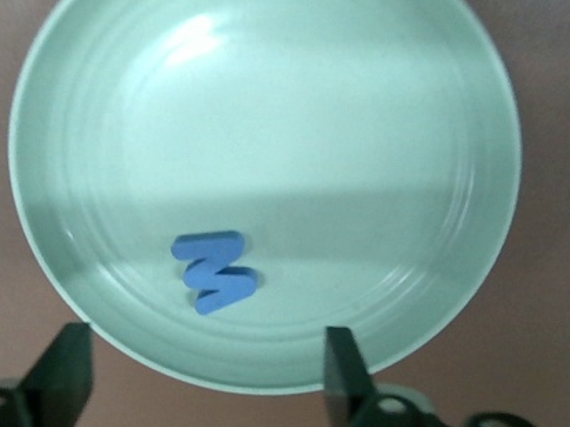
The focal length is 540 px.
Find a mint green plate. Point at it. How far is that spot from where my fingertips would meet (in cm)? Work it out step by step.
Where the fingertips would meet: at (207, 363), depth ≈ 16.4 cm
Mint green plate: at (262, 73), depth ≈ 21.9 cm
Forward = object depth - fingertip depth = 21.9 - 16.4 = 5.5 cm
Right of the fingertips ≈ 1.9 cm
Down from the fingertips ≈ -9.8 cm
Straight-line distance = √(forward² + right² + down²) = √(5.5² + 1.9² + (-9.8)²) = 11.4 cm
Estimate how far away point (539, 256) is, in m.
0.239
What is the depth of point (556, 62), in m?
0.214
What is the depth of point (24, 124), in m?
0.212
